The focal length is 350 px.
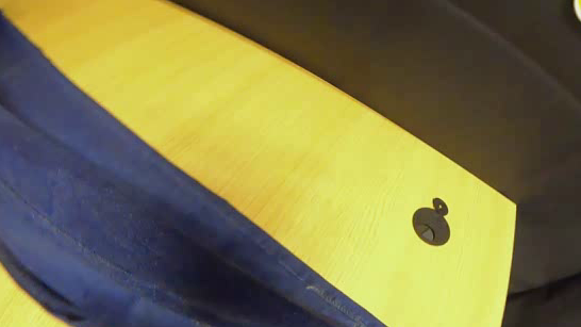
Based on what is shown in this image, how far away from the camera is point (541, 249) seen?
17.60 inches

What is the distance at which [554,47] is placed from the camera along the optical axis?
0.744 feet

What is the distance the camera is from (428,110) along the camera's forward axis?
0.393m

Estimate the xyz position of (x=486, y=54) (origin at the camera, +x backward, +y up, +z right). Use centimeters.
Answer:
(-28.1, 12.8, 18.8)

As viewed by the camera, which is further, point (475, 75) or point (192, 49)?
point (192, 49)

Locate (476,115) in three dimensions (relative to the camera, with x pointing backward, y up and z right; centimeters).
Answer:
(-35.3, 6.8, 21.5)

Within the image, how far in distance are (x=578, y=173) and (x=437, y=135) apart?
0.660 feet

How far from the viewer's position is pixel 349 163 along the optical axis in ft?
1.306

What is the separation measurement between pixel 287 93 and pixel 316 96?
1.55 inches

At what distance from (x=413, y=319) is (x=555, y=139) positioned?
28.5cm

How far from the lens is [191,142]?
0.355 meters

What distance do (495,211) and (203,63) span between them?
469 millimetres

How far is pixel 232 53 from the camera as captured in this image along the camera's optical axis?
17.66 inches

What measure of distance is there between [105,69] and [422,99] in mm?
400

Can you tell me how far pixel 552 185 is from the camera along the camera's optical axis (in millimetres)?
358

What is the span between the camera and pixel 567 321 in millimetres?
383

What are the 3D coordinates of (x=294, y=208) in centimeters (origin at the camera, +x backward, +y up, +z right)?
(-34.2, -5.1, 0.3)

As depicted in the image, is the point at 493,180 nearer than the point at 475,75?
No

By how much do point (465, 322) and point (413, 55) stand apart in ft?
1.126

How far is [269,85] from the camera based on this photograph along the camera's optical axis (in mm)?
435

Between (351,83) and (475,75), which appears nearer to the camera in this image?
(475,75)
